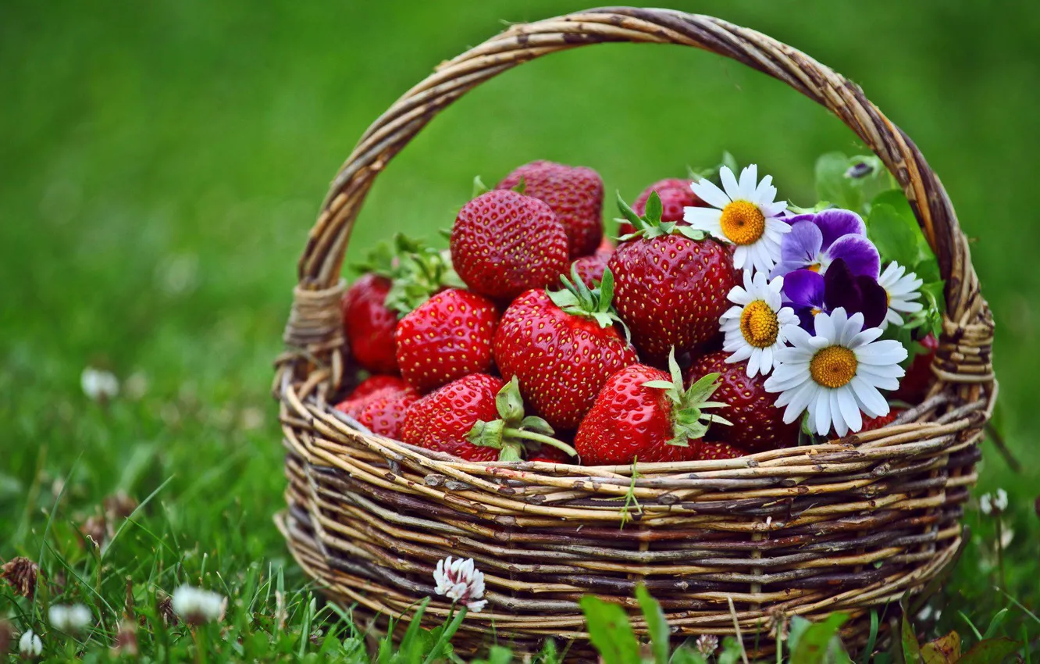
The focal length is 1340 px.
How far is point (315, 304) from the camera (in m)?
0.44
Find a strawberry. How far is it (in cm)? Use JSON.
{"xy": [670, 283], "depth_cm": 38.3}
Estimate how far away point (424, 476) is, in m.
0.37
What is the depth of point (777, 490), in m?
0.35
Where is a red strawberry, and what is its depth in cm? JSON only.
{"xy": [475, 422], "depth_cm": 38.3}
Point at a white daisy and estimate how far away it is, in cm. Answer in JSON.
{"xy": [835, 373], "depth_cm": 36.7}
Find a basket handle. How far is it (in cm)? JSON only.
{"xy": [682, 33], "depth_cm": 38.3}
